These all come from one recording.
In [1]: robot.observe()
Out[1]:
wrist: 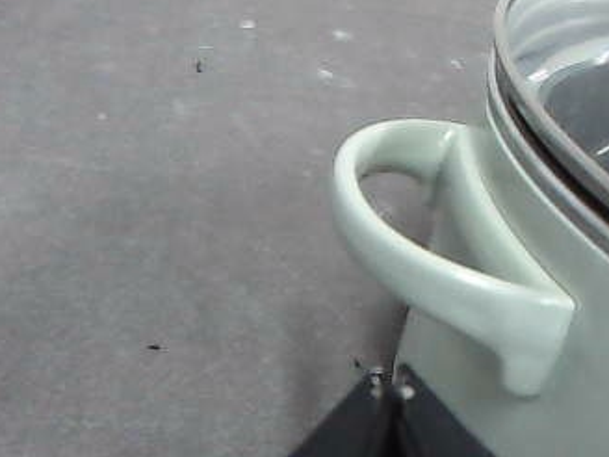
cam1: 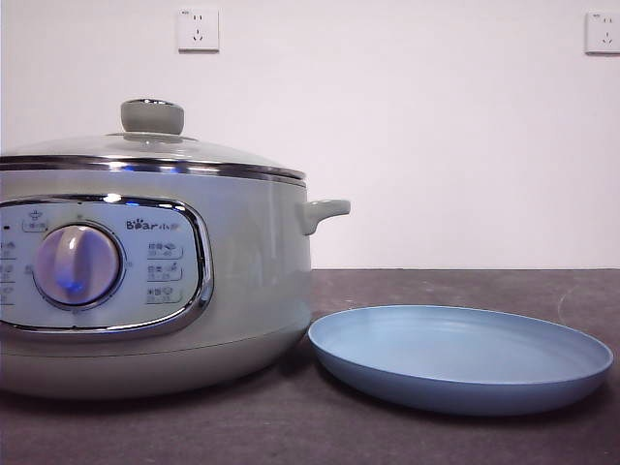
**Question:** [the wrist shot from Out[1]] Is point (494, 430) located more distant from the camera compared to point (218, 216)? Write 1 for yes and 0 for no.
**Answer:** 0

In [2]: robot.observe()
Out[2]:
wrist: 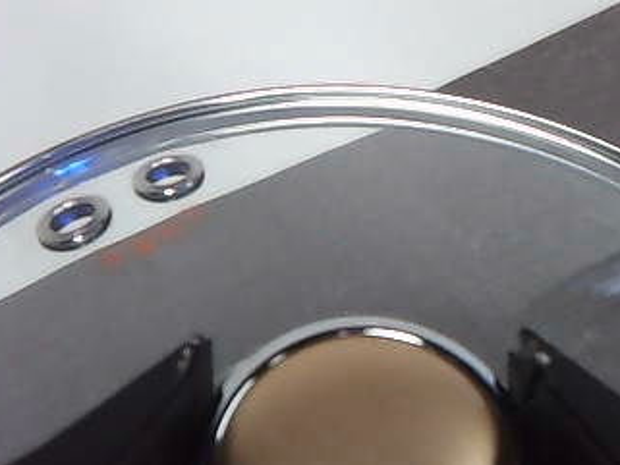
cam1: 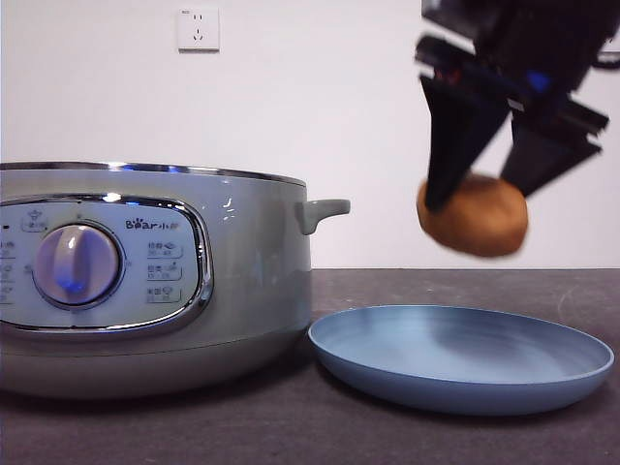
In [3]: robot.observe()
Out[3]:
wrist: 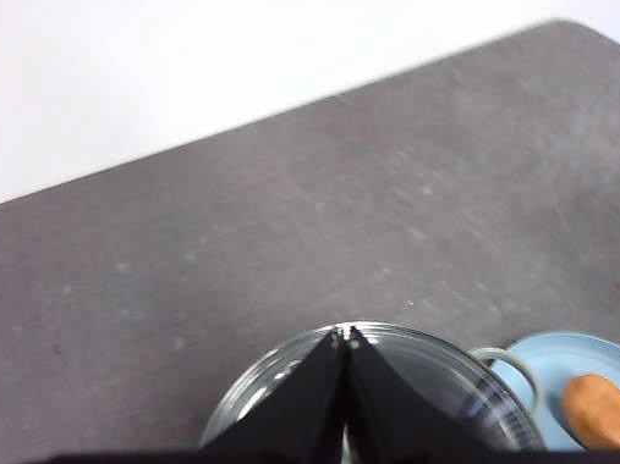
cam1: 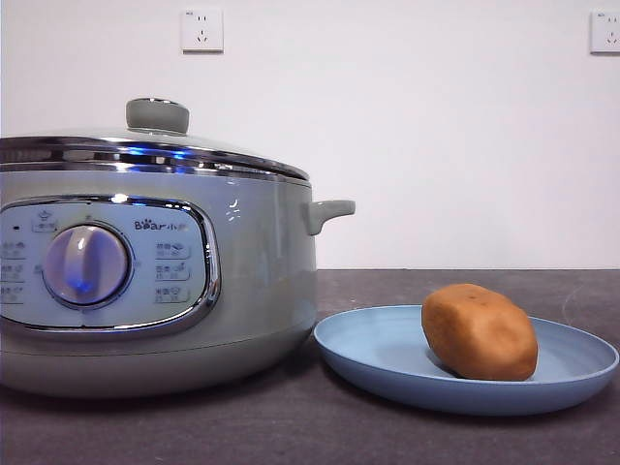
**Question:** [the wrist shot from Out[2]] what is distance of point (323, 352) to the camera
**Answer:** Point (323, 352) has a depth from the camera of 11.2 centimetres.

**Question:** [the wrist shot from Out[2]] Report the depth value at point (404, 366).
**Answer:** The depth of point (404, 366) is 11.0 centimetres.

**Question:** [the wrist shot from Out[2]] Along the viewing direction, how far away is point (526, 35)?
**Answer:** The distance between the camera and point (526, 35) comes out to 98.3 centimetres.

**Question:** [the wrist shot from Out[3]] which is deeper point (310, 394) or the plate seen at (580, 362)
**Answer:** Ranking point (310, 394) and the plate seen at (580, 362) by depth, the farther comes out as the plate seen at (580, 362).

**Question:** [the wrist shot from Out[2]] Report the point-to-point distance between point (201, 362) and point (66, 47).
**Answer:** The estimated distance from point (66, 47) to point (201, 362) is 71.3 centimetres.

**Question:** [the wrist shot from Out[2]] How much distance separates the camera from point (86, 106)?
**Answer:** The photo places point (86, 106) at a depth of 82.5 centimetres.

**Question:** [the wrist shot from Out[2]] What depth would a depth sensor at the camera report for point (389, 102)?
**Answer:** Looking through the camera, point (389, 102) is about 21.3 centimetres away.

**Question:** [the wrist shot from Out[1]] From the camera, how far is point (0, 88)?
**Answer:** Judging by eye, point (0, 88) is 45.8 centimetres from the camera.

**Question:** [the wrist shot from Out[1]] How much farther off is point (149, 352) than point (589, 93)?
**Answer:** Point (149, 352) sits deeper in the scene than point (589, 93), by 5.1 centimetres.

